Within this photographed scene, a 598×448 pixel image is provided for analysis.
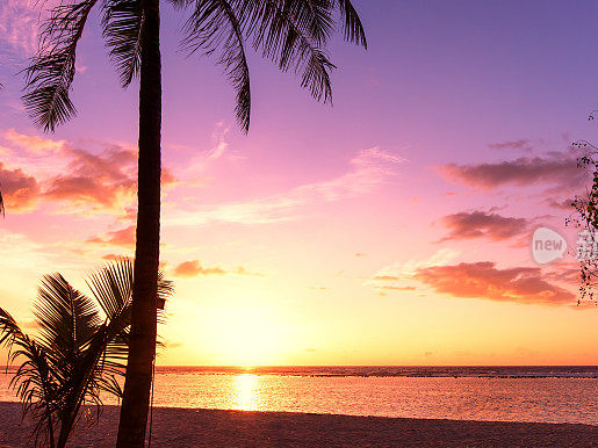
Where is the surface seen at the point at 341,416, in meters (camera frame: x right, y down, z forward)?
(1.70, 7.57, 20.67)

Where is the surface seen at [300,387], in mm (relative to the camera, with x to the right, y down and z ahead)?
(141, 14821, 47935)

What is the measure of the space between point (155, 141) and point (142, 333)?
231cm

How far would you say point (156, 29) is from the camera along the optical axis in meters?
6.86

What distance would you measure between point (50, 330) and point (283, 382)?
52545 millimetres

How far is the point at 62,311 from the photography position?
24.1 ft

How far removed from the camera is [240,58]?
8.95 metres

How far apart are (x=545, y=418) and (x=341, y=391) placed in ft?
69.4

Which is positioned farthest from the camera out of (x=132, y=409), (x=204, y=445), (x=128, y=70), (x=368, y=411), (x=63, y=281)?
(x=368, y=411)

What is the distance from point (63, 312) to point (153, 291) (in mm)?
1872

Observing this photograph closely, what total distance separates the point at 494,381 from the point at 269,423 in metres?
42.6

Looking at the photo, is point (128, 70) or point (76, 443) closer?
point (128, 70)

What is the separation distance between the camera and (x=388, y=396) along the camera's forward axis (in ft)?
115

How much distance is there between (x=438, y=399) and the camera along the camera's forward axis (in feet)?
104

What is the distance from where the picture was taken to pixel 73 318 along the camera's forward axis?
24.3 ft

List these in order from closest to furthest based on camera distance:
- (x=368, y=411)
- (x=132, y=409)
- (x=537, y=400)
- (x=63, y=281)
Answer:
(x=132, y=409) < (x=63, y=281) < (x=368, y=411) < (x=537, y=400)

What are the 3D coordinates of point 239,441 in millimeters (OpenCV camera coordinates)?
(-1645, 6103, 14821)

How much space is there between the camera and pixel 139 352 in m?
6.15

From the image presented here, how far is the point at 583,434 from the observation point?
15.6 m

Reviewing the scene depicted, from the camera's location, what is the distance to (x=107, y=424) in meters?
18.7

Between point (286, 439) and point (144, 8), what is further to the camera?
point (286, 439)

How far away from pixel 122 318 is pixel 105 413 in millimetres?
17621

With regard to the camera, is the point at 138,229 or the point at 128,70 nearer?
the point at 138,229
